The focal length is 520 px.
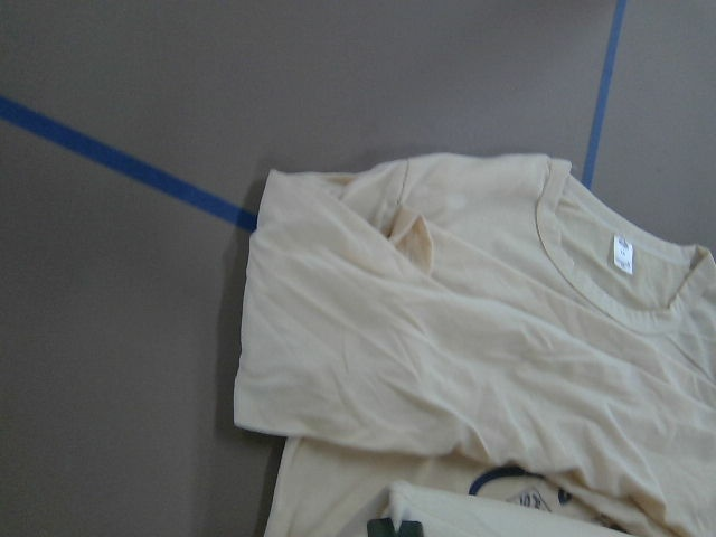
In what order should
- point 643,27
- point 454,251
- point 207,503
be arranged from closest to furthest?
point 207,503 → point 454,251 → point 643,27

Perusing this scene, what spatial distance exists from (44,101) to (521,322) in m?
0.305

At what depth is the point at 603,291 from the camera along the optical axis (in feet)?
1.236

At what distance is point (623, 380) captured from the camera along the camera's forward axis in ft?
1.230

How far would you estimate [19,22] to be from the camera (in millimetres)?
253

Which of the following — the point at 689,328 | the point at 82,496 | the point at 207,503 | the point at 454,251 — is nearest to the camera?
the point at 82,496

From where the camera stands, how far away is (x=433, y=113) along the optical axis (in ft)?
1.146

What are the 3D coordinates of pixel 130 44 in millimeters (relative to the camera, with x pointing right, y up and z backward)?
(-120, 120, -273)

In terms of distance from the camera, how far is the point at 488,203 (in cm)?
35.3

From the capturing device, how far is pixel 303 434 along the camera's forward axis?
10.97 inches

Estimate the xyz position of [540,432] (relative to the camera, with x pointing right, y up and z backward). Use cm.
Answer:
(12.0, -10.6, -34.4)

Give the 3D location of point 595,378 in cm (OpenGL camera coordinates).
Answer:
(16.8, -7.6, -36.9)

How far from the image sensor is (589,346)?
369mm

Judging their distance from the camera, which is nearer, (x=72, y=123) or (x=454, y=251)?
(x=72, y=123)

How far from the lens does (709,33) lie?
0.498 meters

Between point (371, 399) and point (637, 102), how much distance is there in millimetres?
343

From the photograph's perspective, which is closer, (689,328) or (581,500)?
(581,500)

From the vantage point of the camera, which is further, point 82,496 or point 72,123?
point 72,123

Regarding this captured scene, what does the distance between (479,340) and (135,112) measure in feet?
0.789

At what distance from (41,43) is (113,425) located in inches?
7.50

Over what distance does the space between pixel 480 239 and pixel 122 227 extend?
8.45 inches

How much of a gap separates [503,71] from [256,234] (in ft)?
0.751

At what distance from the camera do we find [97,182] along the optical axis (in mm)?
258
